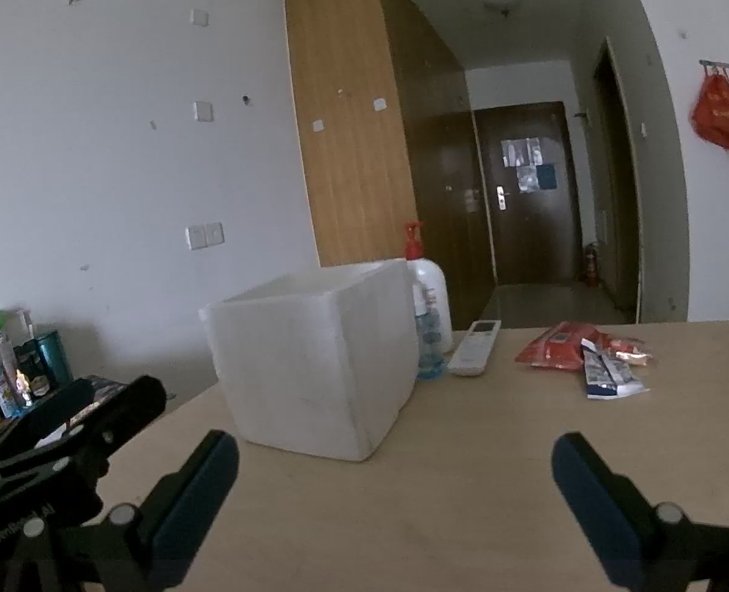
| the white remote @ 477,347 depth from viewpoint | 504 mm |
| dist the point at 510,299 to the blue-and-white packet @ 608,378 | 3252 mm |
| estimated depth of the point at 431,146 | 2061 mm |
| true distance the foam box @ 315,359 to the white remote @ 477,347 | 280 mm |
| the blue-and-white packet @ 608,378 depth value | 346 mm |
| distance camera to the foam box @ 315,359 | 308 mm |
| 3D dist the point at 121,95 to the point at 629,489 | 1499 mm |
